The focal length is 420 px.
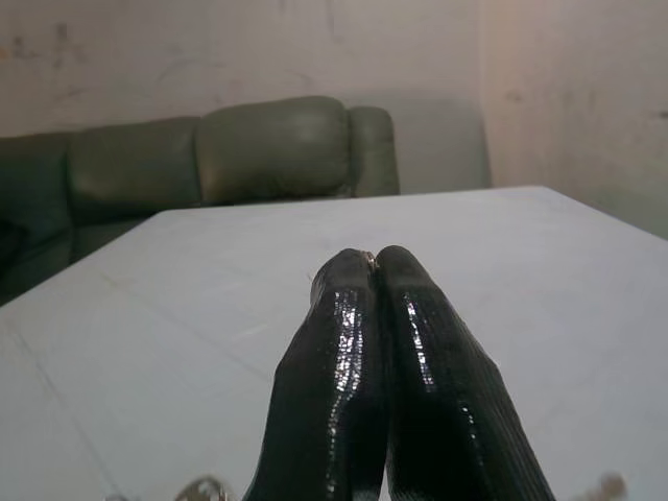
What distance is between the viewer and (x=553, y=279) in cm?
41.5

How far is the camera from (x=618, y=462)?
0.677 ft

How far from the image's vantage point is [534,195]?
2.507 ft

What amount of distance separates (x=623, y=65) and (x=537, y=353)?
2.593 feet

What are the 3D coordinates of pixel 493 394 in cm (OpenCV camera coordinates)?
(2.3, 2.2, 6.1)

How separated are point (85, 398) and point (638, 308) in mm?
433

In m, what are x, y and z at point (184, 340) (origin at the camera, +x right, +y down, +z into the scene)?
(-0.128, 0.084, 0.367)

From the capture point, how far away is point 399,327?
6.9 cm

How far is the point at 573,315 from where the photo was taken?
1.136ft

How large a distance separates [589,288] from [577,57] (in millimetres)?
797

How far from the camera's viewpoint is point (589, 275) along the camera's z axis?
16.45 inches

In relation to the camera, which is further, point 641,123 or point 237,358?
point 641,123

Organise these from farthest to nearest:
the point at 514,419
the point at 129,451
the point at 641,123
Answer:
the point at 641,123 > the point at 129,451 > the point at 514,419

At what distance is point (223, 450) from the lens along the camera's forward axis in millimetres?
238

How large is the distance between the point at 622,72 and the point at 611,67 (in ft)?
0.109

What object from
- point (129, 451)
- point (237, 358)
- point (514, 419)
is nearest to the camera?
point (514, 419)

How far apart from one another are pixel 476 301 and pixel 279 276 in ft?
0.715

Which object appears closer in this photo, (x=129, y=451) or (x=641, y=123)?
(x=129, y=451)

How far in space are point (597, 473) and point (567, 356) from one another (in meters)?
0.103

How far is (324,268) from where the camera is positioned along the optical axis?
97 mm

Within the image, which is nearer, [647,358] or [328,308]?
[328,308]

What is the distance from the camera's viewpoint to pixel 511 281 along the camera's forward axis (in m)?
0.418

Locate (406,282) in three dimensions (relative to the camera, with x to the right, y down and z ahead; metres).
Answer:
(0.014, 0.007, 0.078)
